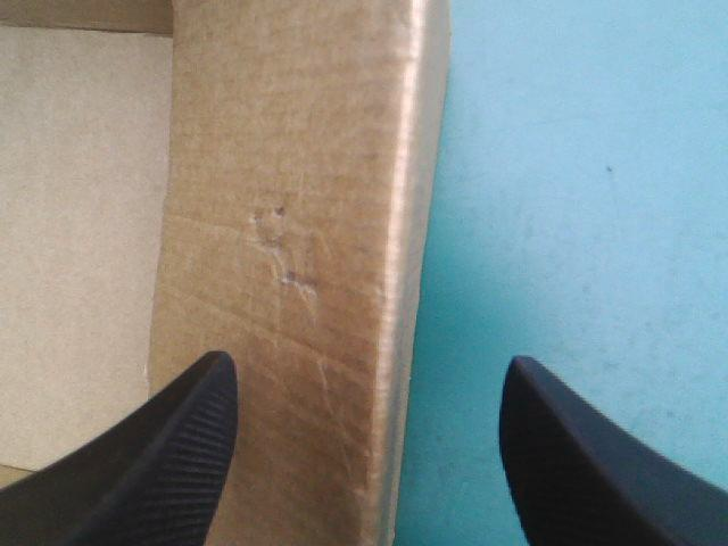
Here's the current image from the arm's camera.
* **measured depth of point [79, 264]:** 230 mm
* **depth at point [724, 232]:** 196 mm
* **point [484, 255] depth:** 208 mm
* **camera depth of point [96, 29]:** 226 mm
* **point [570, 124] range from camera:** 202 mm
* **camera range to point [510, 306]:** 208 mm
